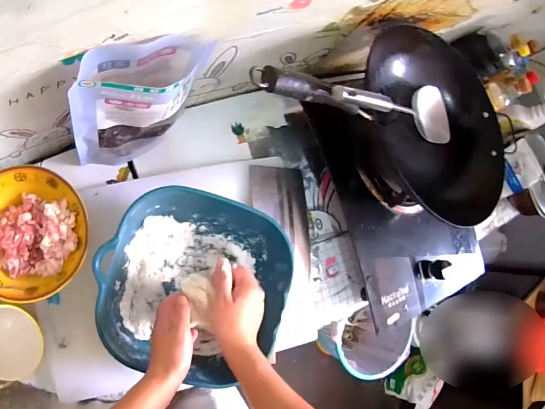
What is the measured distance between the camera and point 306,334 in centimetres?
65.0

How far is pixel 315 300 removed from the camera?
675mm

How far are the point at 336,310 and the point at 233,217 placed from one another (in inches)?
10.72

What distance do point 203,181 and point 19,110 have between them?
0.300 m

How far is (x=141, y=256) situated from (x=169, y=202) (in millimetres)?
92

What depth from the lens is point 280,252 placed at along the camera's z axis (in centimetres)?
56.7

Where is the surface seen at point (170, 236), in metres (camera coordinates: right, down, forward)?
(-0.153, 0.048, 0.579)

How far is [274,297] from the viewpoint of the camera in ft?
1.830

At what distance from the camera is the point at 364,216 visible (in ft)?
2.189

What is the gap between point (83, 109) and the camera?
385 millimetres

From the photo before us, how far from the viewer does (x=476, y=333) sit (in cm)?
121.7

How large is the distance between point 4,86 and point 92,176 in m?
0.268

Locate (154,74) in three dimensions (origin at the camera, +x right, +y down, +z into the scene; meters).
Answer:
(-0.138, -0.168, 0.466)

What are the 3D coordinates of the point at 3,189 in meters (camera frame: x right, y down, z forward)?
(-0.366, -0.035, 0.456)

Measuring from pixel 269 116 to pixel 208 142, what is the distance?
0.126 meters

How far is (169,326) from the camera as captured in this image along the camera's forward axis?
1.391 ft

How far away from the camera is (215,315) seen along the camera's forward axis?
45.6 cm
